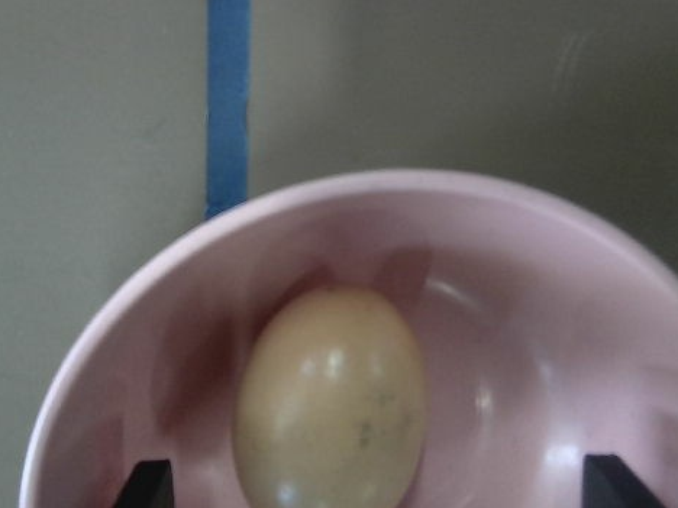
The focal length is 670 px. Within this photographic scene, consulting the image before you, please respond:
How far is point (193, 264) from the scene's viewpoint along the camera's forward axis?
115 mm

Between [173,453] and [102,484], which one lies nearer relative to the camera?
[102,484]

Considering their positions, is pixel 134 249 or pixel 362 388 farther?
pixel 134 249

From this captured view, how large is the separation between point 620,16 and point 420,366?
96 millimetres

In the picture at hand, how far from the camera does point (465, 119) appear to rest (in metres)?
0.163

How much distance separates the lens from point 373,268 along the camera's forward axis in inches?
6.16

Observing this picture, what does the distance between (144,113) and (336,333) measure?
2.74 inches

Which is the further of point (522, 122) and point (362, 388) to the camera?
point (522, 122)

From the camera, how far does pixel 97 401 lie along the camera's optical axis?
127mm

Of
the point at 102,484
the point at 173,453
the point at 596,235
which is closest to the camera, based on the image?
the point at 596,235

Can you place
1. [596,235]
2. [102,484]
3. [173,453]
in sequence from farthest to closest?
[173,453]
[102,484]
[596,235]

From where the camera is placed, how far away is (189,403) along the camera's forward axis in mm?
160

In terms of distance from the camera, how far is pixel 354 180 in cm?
10.9

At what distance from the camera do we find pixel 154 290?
0.372 feet

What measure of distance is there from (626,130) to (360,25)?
0.070 metres

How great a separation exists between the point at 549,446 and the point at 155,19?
5.48 inches

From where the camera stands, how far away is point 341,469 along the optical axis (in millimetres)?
142

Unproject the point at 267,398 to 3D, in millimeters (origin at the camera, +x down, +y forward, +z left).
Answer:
(30, 142, 15)

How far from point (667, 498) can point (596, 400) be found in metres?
0.023

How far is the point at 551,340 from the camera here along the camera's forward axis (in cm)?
15.7

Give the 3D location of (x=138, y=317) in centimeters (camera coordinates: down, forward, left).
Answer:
(1.1, 11.9, 3.6)

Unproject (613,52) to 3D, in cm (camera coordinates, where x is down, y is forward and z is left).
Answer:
(-4.9, 16.1, -6.6)

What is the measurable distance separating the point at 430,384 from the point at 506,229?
0.196ft
